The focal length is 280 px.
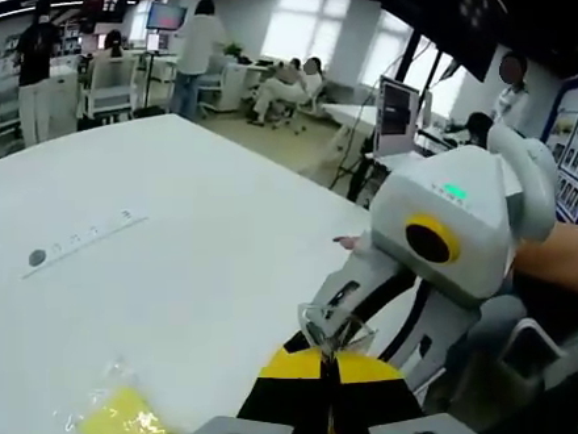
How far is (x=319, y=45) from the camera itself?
4.350m

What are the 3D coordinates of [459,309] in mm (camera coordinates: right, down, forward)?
(89, 50, 121)

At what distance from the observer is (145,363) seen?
27.6cm

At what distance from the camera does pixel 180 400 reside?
25.1 cm

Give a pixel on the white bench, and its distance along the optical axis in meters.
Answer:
(166, 259), 0.429 meters

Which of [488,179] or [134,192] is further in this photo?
[134,192]

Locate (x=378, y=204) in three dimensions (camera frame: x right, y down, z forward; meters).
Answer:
(0.041, -0.006, 0.122)

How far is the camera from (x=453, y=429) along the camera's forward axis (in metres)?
0.042

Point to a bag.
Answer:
(125, 426)

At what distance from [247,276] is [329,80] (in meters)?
4.793

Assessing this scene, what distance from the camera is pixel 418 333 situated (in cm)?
13.4

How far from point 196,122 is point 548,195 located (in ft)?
12.510

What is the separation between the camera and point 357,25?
12.888ft

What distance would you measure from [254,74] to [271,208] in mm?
4206

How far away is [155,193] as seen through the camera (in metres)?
0.574

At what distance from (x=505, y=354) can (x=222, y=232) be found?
3.598 feet

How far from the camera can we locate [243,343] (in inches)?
13.35

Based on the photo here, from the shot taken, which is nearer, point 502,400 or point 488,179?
point 488,179

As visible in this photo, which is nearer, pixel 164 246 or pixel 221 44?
pixel 164 246
